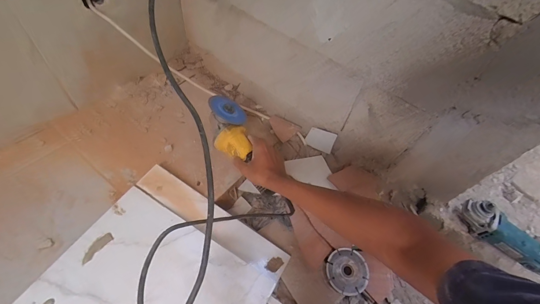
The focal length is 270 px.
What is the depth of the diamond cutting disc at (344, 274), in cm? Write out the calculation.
Edges: (347, 247), (347, 296)
Physical size ~ 10.8 cm
Size in the image = 296 - 247 = 49 px
Distance from the camera = focal length * physical size / size in the image = 270 * 10.8 / 49 = 59.5 cm
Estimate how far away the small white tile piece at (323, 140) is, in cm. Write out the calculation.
Edges: (307, 134), (333, 145)
Physical size ~ 8.0 cm
Size in the image = sqrt((333 - 307)**2 + (145 - 134)**2) = 28 px
Distance from the camera = focal length * physical size / size in the image = 270 * 8.0 / 28 = 77.1 cm
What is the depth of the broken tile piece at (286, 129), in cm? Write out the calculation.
Edges: (272, 116), (290, 138)
Physical size ~ 8.7 cm
Size in the image = sqrt((290 - 272)**2 + (138 - 116)**2) = 28 px
Distance from the camera = focal length * physical size / size in the image = 270 * 8.7 / 28 = 83.9 cm
